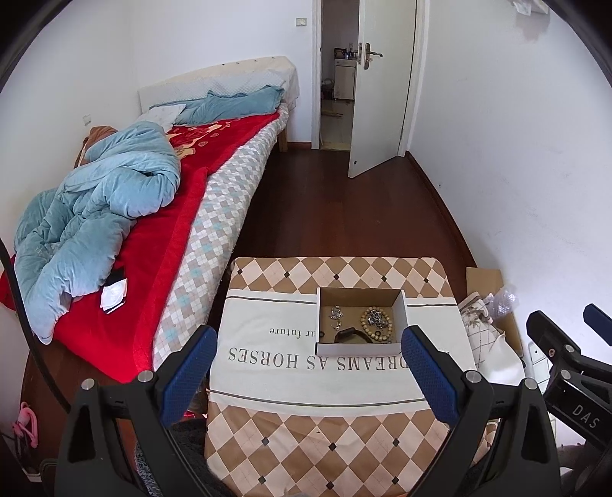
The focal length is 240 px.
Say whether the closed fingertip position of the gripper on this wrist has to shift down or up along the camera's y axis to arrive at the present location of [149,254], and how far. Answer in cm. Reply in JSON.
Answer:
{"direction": "up", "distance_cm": 4.8}

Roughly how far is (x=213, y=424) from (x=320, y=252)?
39.02 inches

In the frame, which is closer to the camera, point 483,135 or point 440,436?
point 440,436

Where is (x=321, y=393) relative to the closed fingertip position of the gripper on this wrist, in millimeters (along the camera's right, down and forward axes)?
(28, 219, 261)

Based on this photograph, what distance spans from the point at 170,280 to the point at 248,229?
0.874m

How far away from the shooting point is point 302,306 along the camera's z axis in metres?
0.520

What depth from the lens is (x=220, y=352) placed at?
44.2cm

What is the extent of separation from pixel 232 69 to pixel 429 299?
214.4cm

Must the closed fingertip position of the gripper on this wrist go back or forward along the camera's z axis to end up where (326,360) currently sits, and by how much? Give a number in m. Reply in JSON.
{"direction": "forward", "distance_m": 0.307}

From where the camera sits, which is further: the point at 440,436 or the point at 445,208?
the point at 445,208

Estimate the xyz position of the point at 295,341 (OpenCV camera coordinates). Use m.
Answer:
(-0.024, 0.169, 0.465)

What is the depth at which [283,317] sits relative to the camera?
1.644 ft

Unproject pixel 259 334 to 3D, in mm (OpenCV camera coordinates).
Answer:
(-102, 159, 474)

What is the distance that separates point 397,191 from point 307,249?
91.5 centimetres

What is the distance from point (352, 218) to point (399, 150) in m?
1.222

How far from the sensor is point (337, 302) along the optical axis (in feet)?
1.656

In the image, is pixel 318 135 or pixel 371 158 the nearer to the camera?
pixel 371 158

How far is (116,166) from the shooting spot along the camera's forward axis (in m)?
0.605

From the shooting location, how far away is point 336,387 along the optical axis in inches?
15.70

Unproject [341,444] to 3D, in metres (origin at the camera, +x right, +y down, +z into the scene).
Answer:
(0.061, 0.333, 0.322)

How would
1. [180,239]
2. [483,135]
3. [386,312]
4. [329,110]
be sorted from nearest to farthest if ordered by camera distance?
[386,312] < [180,239] < [483,135] < [329,110]

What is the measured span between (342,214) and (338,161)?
2.537ft

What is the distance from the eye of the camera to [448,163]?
131.8cm

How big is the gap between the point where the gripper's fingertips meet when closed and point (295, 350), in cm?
35.5

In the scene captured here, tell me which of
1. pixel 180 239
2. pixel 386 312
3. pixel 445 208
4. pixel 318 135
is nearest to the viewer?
pixel 386 312

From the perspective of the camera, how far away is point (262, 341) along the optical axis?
463 millimetres

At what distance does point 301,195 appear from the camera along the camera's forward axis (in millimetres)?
1582
